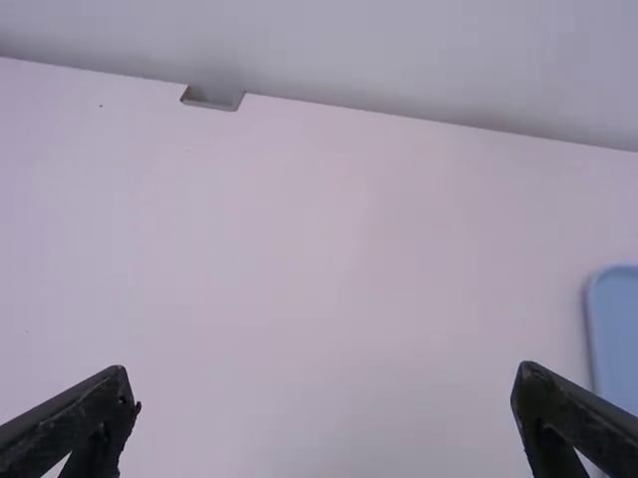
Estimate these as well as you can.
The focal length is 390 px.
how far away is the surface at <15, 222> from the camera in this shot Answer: roughly 33.4 cm
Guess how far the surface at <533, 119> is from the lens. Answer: roughly 39.4 cm
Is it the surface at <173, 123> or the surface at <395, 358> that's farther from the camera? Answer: the surface at <173, 123>
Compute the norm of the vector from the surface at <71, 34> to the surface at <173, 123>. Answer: roughly 18.1 cm
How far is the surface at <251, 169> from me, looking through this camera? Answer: roughly 36.3 cm
